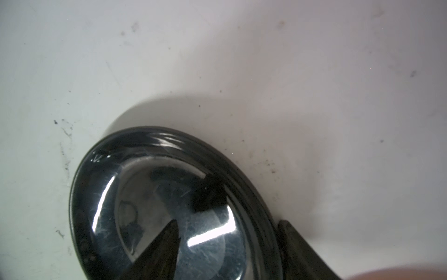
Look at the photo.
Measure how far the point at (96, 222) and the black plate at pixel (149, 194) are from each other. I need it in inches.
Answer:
2.2
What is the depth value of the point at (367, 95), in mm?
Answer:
75
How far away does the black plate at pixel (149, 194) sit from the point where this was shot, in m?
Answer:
0.105
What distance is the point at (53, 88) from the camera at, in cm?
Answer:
12.2
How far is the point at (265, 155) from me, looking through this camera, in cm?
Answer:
9.1
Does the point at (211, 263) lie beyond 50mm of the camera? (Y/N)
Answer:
Y
